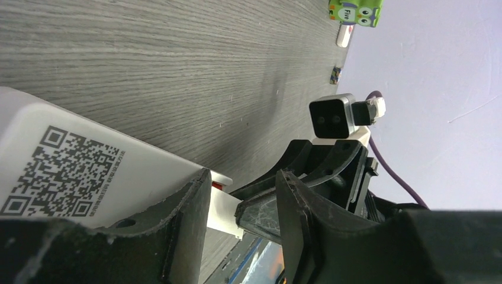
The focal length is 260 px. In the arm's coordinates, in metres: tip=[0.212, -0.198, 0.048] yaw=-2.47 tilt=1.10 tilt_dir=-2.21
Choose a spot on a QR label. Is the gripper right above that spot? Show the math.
QR label: at (56, 189)
Going straight down, the gripper lands at: (187, 152)
Gap right in the picture ≈ -0.074 m
Gap up in the picture ≈ 0.042 m, ignoring height (the point only appears below the landing spot because of the viewpoint)
Picture right, in the arm's axes = (cos(yaw), sin(yaw)) = (cos(-2.47), sin(-2.47)) = (-0.783, -0.622)
Picture up, in the arm's axes = (-sin(yaw), cos(yaw)) = (0.622, -0.783)
Move = gap right × picture right + gap up × picture up = -0.074 × (-0.783, -0.622) + 0.042 × (0.622, -0.783) = (0.084, 0.013) m
Goal = tip + move = (0.212, -0.198) + (0.084, 0.013) = (0.296, -0.185) m
Distance to move = √(0.084² + 0.013²) = 0.085 m
Lined up (within 0.02 m)? 0.085 ≥ 0.02, so no
